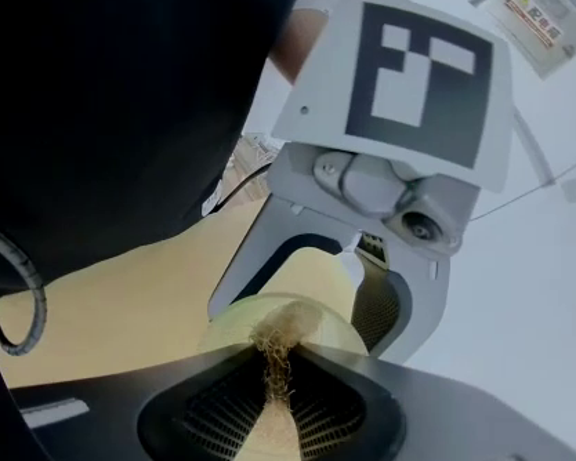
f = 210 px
Between point (109, 290) and point (279, 254), the more distant from the lens is point (109, 290).
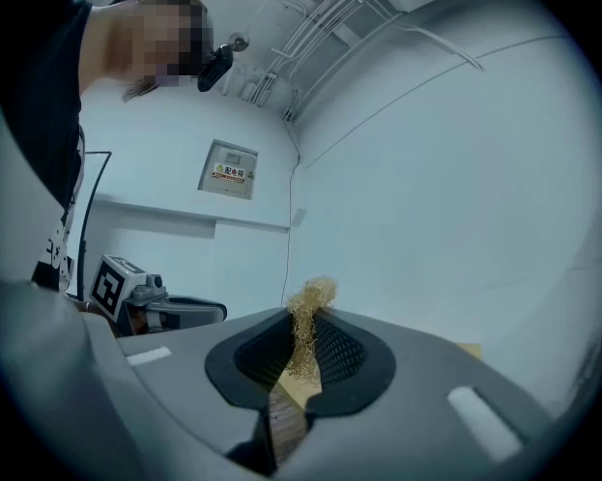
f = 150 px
Between point (414, 304) and point (244, 286), the more distant from the lens is point (244, 286).
